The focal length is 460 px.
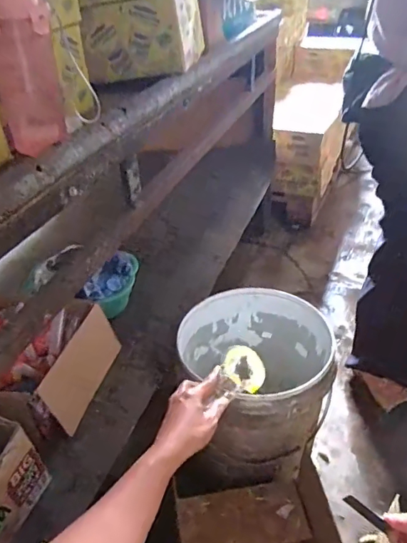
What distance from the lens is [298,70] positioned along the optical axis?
7.327ft

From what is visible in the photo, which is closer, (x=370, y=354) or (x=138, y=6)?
(x=138, y=6)

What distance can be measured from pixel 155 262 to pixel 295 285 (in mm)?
659

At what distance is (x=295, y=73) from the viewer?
224.4 cm

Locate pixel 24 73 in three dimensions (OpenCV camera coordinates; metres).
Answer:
(-0.219, -0.241, 0.578)

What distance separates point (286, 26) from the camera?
6.964 feet

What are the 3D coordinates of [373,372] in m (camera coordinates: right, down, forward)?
(0.436, 0.259, 1.184)

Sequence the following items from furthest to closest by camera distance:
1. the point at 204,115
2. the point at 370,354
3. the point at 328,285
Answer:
the point at 328,285
the point at 370,354
the point at 204,115

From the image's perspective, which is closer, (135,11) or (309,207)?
(135,11)

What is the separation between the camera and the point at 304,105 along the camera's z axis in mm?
2059

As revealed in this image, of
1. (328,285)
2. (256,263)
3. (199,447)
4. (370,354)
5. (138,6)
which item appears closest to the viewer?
(199,447)

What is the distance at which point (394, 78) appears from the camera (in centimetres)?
72.9

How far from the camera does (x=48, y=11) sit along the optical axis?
554 millimetres

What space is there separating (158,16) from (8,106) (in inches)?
14.12

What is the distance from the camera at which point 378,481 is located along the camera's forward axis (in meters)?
1.068

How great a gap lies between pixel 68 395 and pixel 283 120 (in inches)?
66.40

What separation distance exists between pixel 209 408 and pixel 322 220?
4.780ft

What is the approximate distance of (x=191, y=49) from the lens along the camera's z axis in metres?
0.892

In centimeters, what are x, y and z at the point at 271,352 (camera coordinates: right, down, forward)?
(15.6, 18.7, 106.6)

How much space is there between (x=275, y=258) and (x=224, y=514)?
1055 millimetres

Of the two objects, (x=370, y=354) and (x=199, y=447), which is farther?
(x=370, y=354)

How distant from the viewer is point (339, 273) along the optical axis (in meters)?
1.594

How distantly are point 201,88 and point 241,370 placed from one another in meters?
0.577
